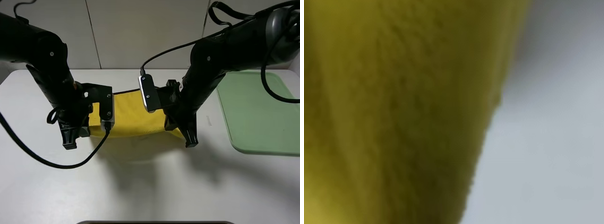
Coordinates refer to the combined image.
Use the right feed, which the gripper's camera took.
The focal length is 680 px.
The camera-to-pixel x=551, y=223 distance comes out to 0.203 metres.
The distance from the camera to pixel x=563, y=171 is 0.198 metres.
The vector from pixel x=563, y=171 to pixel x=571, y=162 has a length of 0.003 metres.
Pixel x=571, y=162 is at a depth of 0.197 metres.
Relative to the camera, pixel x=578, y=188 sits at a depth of 0.200 metres.
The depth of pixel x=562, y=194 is 0.200 metres.
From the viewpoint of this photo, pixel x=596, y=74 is 0.190 metres away.
